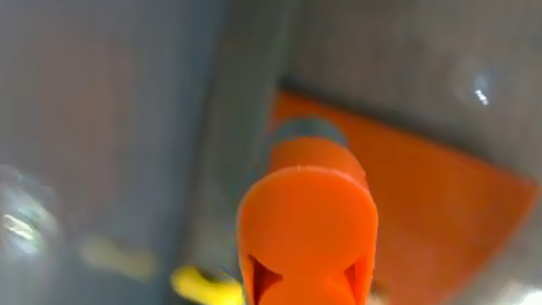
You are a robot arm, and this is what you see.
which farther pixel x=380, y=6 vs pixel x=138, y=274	pixel x=138, y=274
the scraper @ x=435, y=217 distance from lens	14 centimeters
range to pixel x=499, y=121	14 centimeters
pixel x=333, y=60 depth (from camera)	14 centimeters
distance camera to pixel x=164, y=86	15 centimeters
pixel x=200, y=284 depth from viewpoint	17 centimeters
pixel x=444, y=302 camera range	16 centimeters
